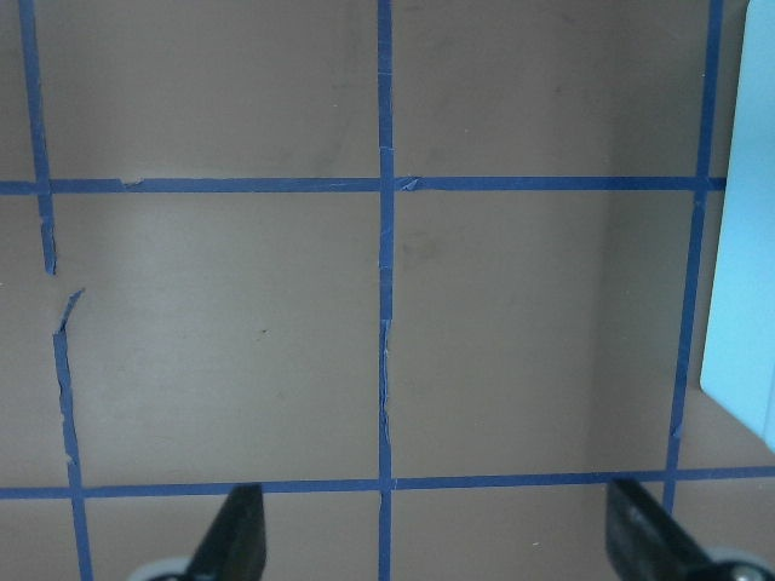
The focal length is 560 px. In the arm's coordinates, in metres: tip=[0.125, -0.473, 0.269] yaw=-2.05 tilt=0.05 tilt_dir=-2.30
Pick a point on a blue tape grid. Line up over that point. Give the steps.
Blue tape grid: pixel (700, 182)
Where the gripper would land: (388, 322)
Offset right in the picture ~ 0.237 m
Offset up in the picture ~ 0.101 m
Picture right, in the arm's axes = (cos(yaw), sin(yaw)) = (cos(-2.05), sin(-2.05)) = (-0.461, -0.887)
Picture up, in the arm's axes = (-sin(yaw), cos(yaw)) = (0.887, -0.461)
Move = offset right * picture right + offset up * picture up = 0.237 * (-0.461, -0.887) + 0.101 * (0.887, -0.461) = (-0.020, -0.257) m
Target = tip + move = (0.125, -0.473) + (-0.020, -0.257) = (0.105, -0.730) m
Length of the move = sqrt((-0.020)**2 + (-0.257)**2) = 0.258 m
Lined up already (within 0.02 m)? 0.258 >= 0.02, so no
